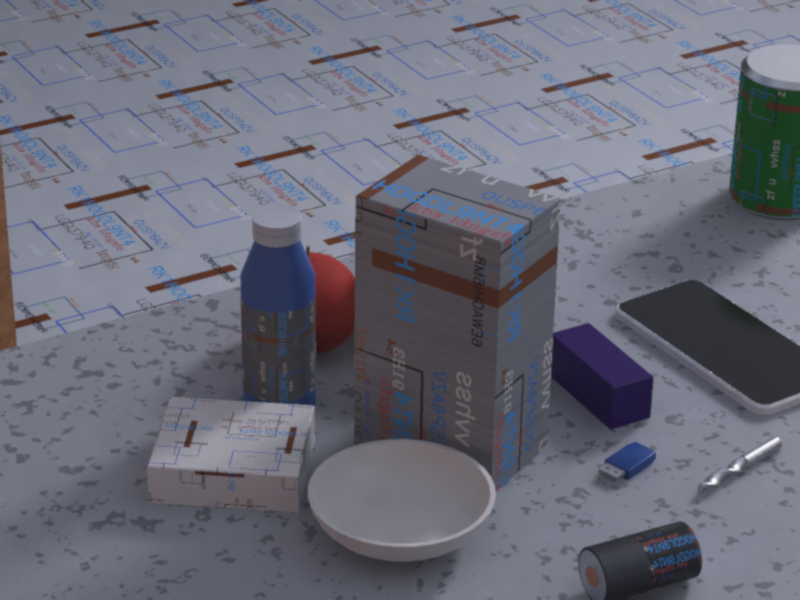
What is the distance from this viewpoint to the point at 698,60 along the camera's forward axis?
4.121 metres

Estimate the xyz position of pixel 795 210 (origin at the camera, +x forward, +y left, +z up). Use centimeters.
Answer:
(166.9, -28.6, 6.5)

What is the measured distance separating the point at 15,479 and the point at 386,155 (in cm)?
243.0

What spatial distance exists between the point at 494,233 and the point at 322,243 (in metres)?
2.227

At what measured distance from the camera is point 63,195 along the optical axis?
3.635m

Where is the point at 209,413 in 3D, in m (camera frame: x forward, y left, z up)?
(1.394, 0.115, -0.069)

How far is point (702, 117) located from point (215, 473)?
2.679 meters

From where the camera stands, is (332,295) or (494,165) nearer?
(332,295)

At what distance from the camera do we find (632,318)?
1.536 metres

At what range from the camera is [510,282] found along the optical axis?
1.306 m

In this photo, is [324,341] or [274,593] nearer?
[274,593]

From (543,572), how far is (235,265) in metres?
2.177

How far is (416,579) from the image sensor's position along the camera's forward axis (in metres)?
1.297

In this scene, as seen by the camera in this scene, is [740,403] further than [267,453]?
Yes

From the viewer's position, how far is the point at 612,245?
1.641 metres

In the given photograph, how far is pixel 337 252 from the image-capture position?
3486mm

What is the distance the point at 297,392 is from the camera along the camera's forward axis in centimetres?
142.8
